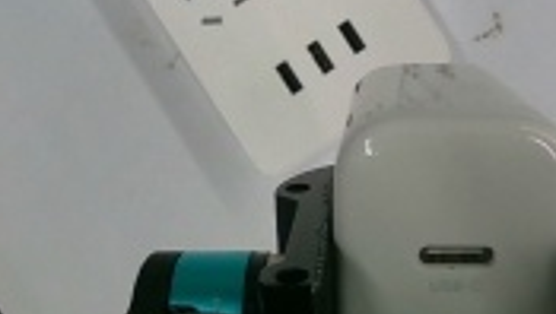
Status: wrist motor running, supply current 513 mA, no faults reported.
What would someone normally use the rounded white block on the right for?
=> It looks like a power adapter, normally used to charge electronic devices through a cable.
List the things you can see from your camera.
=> I can see a white block with a slot in its face, a white panel with dark rectangular openings, a black and teal part, and a pale surface behind them.
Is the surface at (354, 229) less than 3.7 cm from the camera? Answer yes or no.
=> No.
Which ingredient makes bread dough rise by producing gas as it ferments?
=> Yeast
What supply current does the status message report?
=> 513 mA
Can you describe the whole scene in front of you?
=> A glossy white block with rounded edges fills the right side, next to a black part with a teal band. Behind them, a white panel with three dark rectangular openings in a row sits against a pale surface with a few dark smudges.
